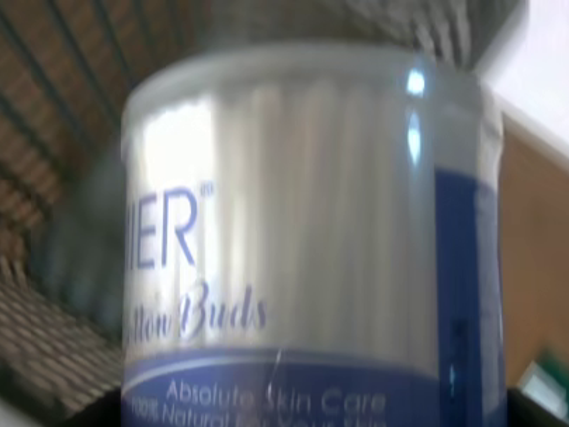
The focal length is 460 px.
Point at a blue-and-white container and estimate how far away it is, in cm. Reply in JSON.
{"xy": [315, 342], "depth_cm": 6.6}
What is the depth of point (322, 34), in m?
0.447
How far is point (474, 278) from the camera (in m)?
0.075
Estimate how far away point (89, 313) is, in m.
0.457
